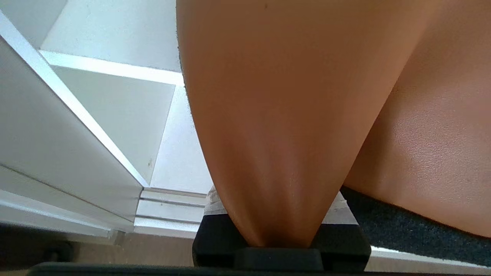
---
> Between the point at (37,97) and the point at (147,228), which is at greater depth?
the point at (147,228)
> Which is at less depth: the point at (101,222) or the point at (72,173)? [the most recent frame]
the point at (72,173)
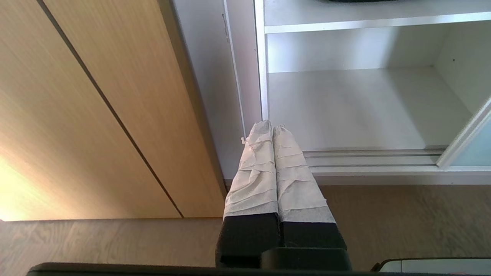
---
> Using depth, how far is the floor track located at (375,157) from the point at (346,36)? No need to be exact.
54 cm
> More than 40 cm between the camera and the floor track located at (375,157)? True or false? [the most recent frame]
true
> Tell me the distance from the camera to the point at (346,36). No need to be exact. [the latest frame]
106 cm
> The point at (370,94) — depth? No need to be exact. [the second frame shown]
106 cm
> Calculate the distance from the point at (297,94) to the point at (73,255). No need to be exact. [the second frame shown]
100 cm
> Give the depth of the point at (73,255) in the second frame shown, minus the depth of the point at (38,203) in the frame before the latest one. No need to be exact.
51 cm
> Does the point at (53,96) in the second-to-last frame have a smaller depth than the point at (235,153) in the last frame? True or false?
true
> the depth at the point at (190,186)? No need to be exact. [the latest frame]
68 cm
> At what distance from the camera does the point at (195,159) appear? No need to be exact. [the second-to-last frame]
68 cm
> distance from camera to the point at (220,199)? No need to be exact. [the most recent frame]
73 cm
